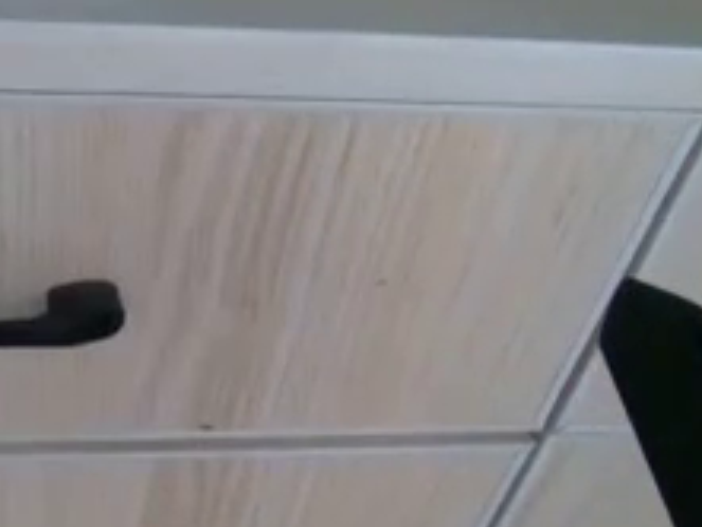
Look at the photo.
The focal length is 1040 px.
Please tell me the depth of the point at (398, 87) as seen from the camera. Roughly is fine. around 11 inches
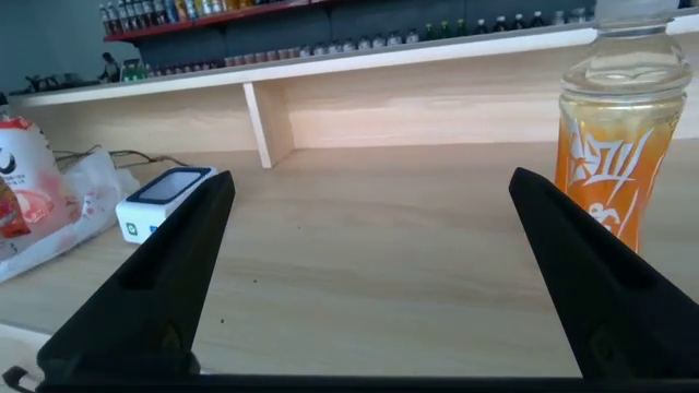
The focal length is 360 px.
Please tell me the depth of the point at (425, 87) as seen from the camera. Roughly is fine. around 24 inches
